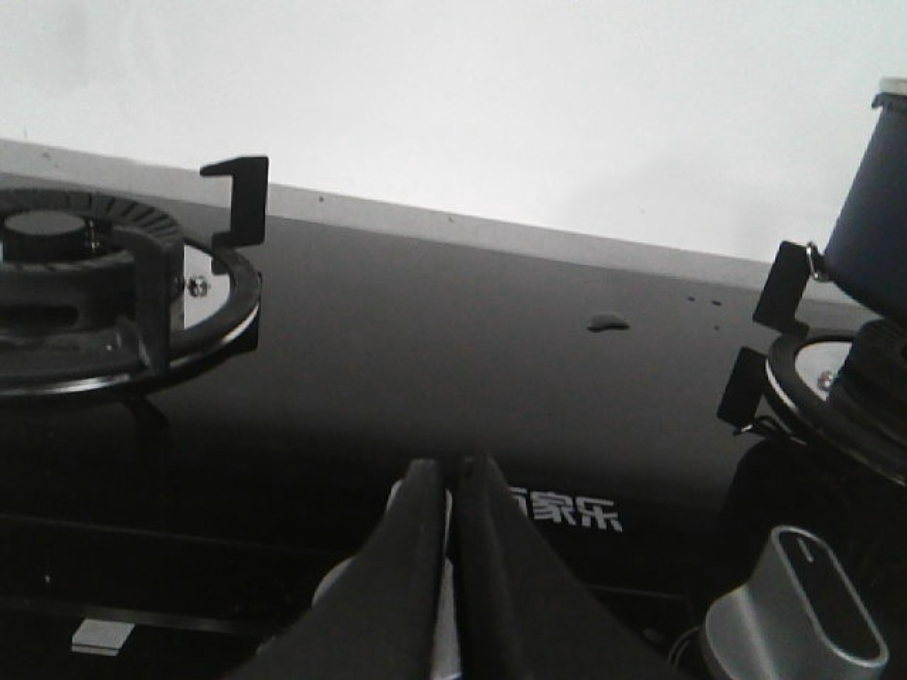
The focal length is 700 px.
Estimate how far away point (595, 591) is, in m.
0.204
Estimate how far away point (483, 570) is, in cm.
7.1
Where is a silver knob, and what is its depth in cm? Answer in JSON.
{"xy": [801, 611], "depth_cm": 16.9}
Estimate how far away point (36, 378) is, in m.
0.248
